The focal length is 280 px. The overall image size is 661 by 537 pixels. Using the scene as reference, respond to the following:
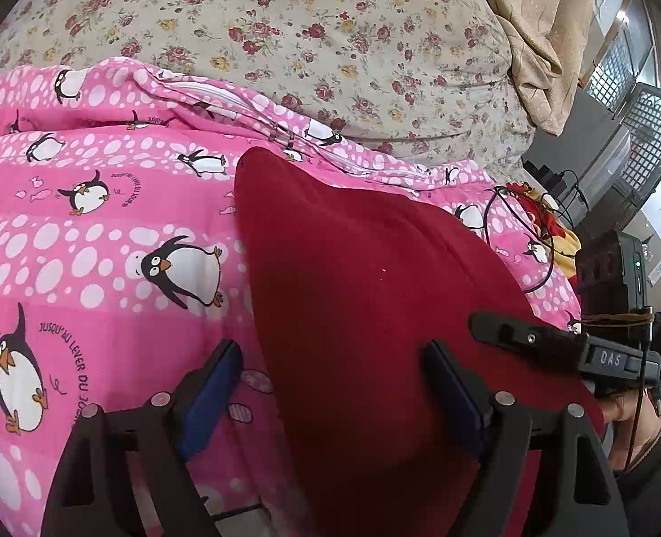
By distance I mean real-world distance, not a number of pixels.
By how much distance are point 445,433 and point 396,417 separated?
0.02 metres

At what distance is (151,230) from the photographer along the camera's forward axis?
14.4 centimetres

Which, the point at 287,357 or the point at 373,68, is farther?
the point at 373,68

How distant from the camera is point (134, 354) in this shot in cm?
9.3

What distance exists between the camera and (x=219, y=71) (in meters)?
0.24

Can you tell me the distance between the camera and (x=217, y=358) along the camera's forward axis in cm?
9.3

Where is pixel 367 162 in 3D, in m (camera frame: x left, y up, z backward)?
(-0.050, 0.147, -0.361)

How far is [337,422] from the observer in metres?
0.09

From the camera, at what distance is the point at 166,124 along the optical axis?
0.769 feet

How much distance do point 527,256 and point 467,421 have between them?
0.37m

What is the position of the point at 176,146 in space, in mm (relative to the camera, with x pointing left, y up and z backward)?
(155, 122, -226)

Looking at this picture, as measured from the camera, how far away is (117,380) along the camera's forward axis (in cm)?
8.1

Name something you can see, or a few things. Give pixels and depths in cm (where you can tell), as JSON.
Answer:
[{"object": "grey crate", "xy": [648, 124]}, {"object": "pink penguin blanket", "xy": [100, 246], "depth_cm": 11.7}, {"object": "dark red garment", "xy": [370, 281], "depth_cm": 12.9}, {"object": "floral bedspread", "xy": [333, 48], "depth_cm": 30.0}]

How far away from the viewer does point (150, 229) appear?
0.472ft

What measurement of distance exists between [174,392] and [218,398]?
18 mm

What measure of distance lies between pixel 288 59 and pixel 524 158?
83.2 centimetres

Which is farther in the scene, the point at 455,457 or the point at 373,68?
the point at 373,68

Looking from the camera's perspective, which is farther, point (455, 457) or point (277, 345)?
point (277, 345)
